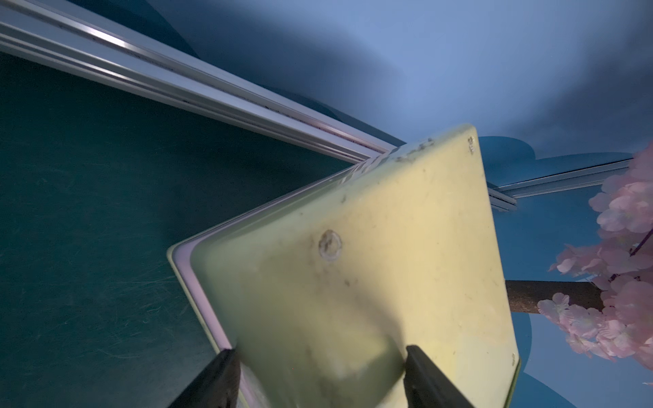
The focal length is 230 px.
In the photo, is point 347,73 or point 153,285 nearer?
point 153,285

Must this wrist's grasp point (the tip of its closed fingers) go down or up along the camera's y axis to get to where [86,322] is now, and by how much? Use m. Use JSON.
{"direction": "down", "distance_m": 0.039}

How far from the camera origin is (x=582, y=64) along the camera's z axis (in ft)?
0.817

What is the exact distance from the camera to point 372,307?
8.5 centimetres

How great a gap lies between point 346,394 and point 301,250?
0.164 ft

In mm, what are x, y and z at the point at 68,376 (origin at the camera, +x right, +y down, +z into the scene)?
(-212, 127, 189)

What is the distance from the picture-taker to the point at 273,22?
20.5 cm

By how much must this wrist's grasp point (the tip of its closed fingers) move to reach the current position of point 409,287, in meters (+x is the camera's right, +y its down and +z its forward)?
(0.037, -0.020, 0.003)

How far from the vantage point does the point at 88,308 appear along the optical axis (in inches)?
7.86

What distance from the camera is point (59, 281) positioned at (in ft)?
0.627

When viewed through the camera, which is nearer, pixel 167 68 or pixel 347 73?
pixel 167 68

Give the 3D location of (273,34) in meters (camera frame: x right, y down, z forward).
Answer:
(-0.048, -0.157, 0.217)

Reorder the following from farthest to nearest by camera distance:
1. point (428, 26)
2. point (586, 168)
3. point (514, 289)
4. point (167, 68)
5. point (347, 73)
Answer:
1. point (586, 168)
2. point (514, 289)
3. point (347, 73)
4. point (428, 26)
5. point (167, 68)

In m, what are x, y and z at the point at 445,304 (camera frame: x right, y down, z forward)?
(0.062, 0.044, 0.116)

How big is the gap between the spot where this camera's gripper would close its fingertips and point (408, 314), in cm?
3.7

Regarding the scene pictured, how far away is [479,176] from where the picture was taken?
5.69 inches

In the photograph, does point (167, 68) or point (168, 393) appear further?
point (168, 393)

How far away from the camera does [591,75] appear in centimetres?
26.3

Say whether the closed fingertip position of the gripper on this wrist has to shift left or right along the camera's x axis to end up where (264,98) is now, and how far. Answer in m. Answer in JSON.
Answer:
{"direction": "left", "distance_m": 0.058}

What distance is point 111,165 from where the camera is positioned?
0.713 ft

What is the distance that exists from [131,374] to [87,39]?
0.847ft

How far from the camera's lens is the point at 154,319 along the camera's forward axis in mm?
225

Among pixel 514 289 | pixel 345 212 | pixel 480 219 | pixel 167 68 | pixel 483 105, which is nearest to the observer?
pixel 345 212

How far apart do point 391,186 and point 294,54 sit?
21.0 centimetres

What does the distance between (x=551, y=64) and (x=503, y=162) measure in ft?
0.924

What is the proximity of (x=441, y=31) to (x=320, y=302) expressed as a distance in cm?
25.6

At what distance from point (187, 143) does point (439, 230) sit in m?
0.266
